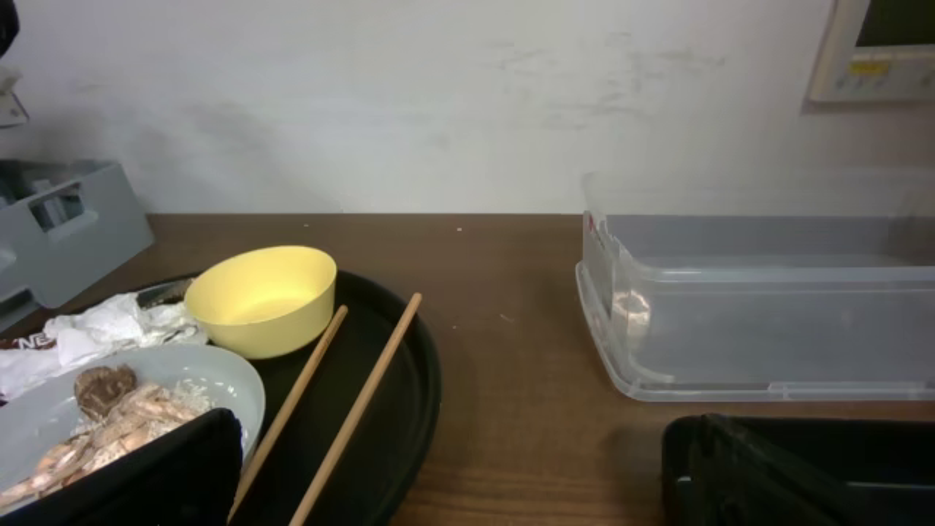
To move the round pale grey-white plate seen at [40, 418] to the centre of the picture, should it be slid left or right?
Right
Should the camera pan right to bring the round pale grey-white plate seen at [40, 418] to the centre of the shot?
No
